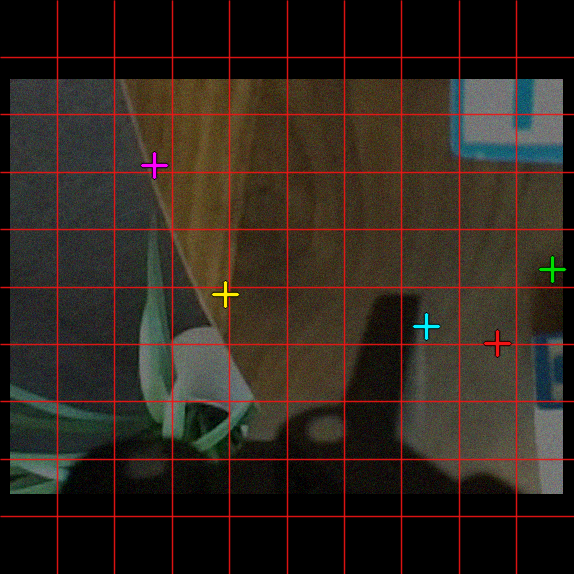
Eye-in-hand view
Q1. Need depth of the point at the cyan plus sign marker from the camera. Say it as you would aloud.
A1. twenty-six centimetres

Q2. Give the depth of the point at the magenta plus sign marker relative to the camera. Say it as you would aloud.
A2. twenty-four centimetres

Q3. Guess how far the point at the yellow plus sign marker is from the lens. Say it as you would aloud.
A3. twenty-six centimetres

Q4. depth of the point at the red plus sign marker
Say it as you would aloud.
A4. twenty-six centimetres

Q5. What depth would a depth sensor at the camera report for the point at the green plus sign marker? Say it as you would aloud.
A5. twenty-four centimetres

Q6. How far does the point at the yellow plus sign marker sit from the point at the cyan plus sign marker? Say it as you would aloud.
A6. five centimetres

